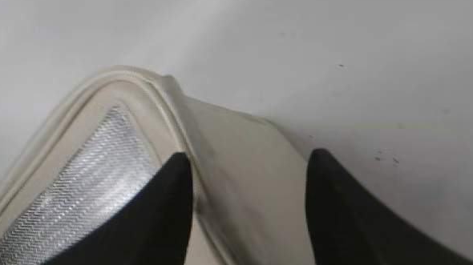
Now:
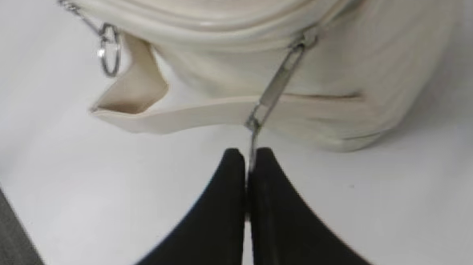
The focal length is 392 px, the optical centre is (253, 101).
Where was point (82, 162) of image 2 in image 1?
out of view
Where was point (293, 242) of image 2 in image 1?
on the gripper
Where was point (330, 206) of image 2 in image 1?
out of view
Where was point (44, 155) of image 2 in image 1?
out of view
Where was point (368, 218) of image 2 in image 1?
out of view
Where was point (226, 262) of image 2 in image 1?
on the gripper
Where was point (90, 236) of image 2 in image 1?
out of view
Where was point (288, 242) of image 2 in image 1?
on the gripper
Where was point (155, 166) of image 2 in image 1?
out of view
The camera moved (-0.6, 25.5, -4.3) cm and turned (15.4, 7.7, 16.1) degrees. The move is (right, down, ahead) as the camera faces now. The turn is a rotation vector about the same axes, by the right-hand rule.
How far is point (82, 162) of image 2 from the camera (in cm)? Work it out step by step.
Same point in image 1: out of view, so can't triangulate
Estimated depth ≈ 25.1 cm
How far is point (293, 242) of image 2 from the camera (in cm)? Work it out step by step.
Same point in image 1: it moves with the camera, so can't triangulate
Estimated depth ≈ 7.2 cm
